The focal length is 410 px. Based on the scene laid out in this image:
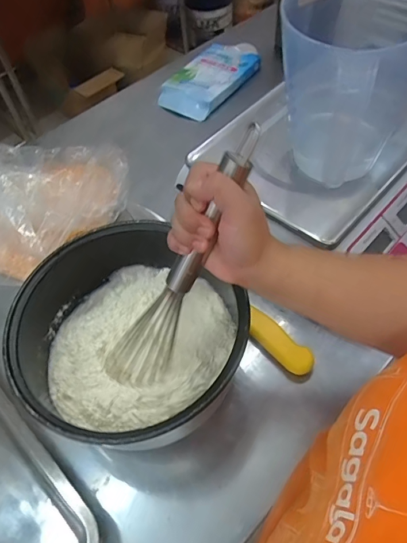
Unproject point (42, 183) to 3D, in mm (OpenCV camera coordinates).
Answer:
(-206, -113, 527)

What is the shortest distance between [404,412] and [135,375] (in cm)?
28.3

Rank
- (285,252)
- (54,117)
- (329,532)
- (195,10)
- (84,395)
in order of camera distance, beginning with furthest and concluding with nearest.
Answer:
(195,10) > (54,117) > (84,395) > (285,252) > (329,532)

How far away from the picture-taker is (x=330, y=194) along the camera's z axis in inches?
19.92

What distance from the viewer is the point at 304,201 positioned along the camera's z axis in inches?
20.19

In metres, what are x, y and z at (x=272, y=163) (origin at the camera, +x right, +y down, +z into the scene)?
(0.088, -0.139, 0.529)

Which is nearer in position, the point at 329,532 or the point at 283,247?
the point at 329,532

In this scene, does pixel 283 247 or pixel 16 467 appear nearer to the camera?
pixel 283 247

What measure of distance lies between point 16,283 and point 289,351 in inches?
14.82

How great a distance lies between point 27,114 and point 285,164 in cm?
167.0

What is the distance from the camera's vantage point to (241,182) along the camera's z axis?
1.020 ft

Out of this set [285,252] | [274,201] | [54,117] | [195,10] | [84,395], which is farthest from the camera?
[195,10]

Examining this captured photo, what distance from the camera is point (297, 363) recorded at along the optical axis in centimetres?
46.8

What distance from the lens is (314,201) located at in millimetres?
510

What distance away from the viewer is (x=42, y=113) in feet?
6.08

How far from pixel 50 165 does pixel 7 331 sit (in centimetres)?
29.1

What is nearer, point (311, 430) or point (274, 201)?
point (311, 430)

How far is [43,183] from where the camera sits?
528 mm

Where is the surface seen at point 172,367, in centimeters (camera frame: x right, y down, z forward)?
(-3.4, 10.3, 44.2)

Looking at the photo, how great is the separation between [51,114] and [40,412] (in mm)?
1838

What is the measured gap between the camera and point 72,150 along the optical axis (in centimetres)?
59.0

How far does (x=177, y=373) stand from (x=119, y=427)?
78 mm

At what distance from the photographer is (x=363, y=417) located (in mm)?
253
